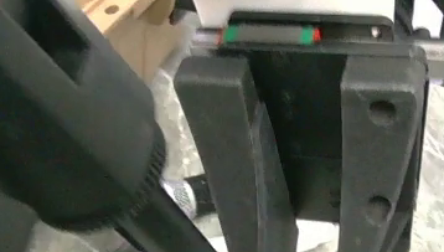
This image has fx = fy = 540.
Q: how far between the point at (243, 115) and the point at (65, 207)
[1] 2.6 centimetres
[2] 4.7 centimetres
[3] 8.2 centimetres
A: [3]
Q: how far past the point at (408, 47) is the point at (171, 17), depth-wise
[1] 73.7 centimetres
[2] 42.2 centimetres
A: [2]
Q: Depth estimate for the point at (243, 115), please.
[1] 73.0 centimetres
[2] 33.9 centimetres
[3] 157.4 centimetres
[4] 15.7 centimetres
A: [4]
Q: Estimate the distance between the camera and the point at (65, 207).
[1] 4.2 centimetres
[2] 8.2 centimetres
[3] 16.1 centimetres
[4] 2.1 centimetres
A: [2]
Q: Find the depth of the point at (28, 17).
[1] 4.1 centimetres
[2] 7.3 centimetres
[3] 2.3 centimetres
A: [2]
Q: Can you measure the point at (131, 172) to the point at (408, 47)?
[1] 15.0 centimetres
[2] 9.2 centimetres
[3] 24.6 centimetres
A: [2]
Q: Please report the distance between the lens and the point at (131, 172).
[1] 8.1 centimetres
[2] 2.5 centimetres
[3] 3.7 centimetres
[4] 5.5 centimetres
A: [1]
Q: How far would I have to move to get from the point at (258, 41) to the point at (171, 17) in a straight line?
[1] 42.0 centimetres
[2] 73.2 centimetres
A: [1]
